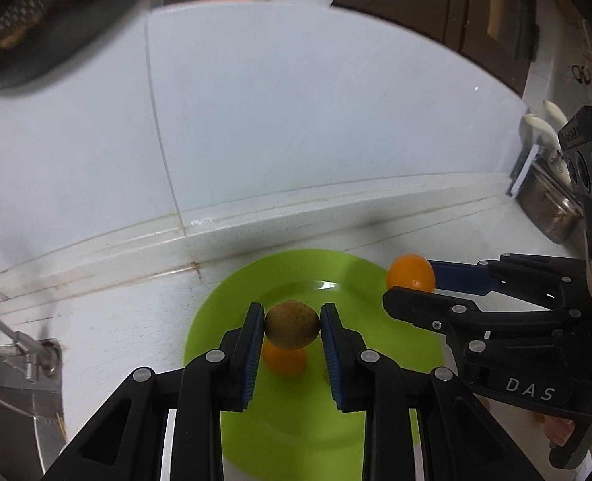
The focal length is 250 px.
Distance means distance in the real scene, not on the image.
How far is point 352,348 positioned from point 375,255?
0.213 meters

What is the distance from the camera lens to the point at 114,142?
0.477 ft

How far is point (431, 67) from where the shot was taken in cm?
19.3

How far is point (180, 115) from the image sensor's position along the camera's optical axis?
157 mm

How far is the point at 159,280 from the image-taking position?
0.235 metres

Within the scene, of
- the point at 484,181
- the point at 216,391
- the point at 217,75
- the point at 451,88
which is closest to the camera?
the point at 216,391

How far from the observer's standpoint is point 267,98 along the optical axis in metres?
0.176

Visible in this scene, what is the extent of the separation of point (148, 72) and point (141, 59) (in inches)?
0.48

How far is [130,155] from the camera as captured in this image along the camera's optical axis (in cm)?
15.9

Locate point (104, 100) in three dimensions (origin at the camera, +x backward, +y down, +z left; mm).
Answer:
(-118, -105, 140)

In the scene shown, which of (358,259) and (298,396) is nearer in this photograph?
(298,396)

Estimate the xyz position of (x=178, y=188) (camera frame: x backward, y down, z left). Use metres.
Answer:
(-0.201, -0.047, 0.105)

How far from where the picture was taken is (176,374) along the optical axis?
6.9 centimetres

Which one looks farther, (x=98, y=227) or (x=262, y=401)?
(x=98, y=227)

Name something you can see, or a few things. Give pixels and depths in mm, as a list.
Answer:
- lime-green plate (214, 324): 190 mm
- small brown speckled fruit (292, 324): 105 mm

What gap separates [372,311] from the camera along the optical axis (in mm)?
219

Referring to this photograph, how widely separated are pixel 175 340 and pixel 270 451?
0.126 m

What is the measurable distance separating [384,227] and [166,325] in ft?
0.943
